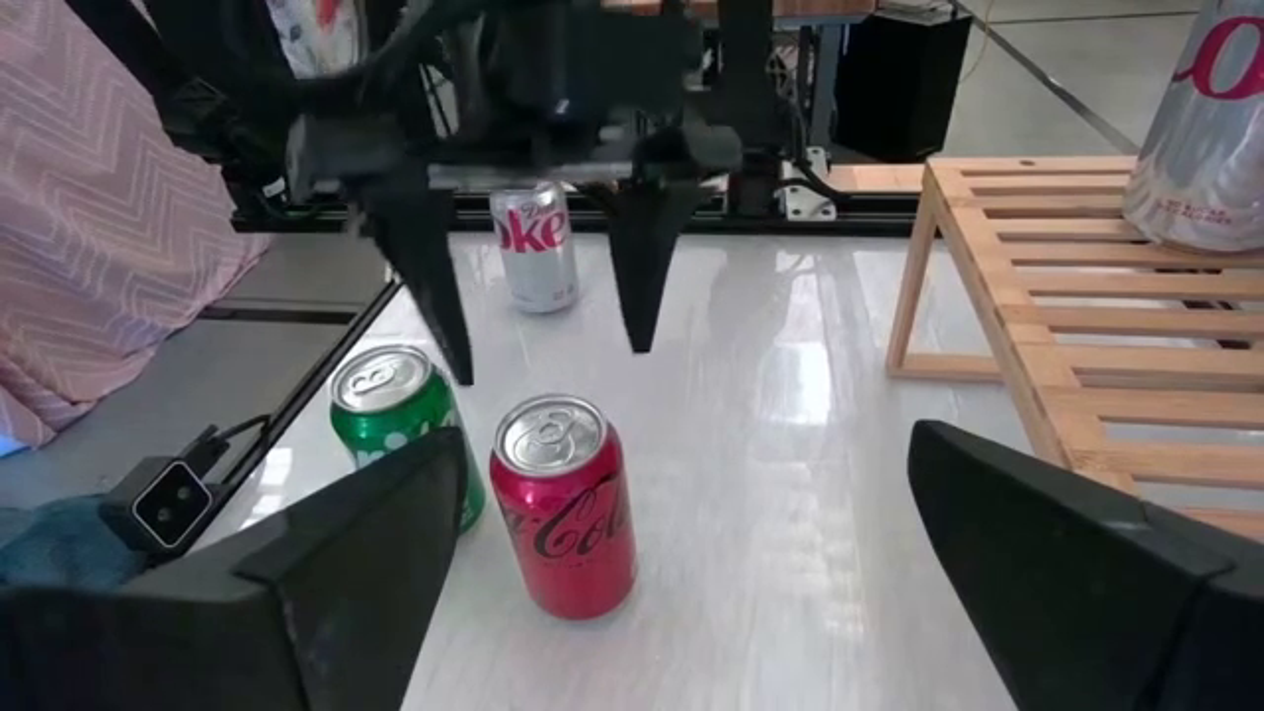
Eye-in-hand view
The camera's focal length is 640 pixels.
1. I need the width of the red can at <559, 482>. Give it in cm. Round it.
A gripper closing on the red can at <559, 482> needs an opening of about 6 centimeters.
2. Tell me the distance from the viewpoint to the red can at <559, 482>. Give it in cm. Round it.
The distance from the camera to the red can at <559, 482> comes out to 29 centimeters.
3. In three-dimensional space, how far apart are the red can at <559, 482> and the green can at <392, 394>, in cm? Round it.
A string stretched from the red can at <559, 482> to the green can at <392, 394> would measure 11 centimeters.
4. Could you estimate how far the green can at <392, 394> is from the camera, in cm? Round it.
The green can at <392, 394> is at a depth of 34 centimeters.
